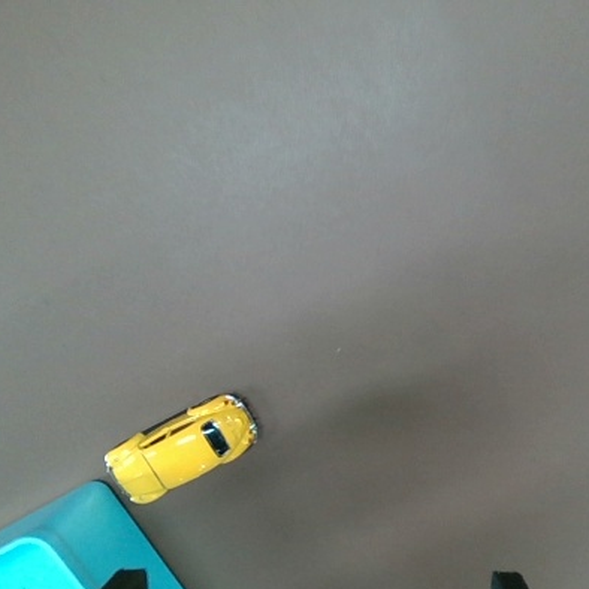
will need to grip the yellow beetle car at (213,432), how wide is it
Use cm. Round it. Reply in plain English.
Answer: It measures about 5 centimetres.
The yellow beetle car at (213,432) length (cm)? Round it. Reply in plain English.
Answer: Around 10 centimetres, longest side.
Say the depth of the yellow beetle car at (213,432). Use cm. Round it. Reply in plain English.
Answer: Around 40 centimetres.
